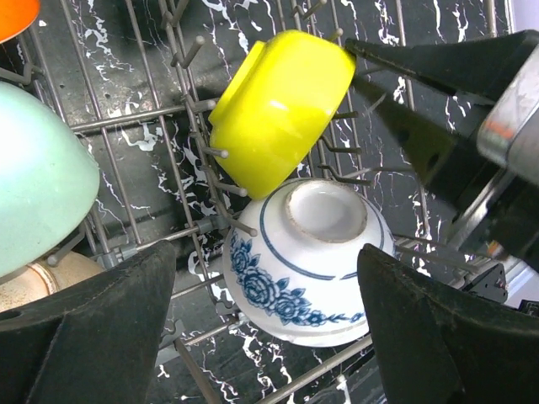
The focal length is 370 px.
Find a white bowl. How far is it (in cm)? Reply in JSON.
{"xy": [290, 265], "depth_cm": 20.3}
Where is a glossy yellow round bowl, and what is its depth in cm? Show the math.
Position in the image: (280, 100)
Edge pixels: (232, 177), (320, 39)
Span in pixels = √((320 − 232)² + (177 − 39)²) = 164 px
Physical span ≈ 9.5 cm
Distance from the camera = focal length × physical span ÷ span in pixels = 370 × 9.5 ÷ 164 = 21.4 cm
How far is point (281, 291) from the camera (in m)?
0.206
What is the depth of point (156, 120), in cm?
28.9
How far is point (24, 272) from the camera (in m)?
0.157
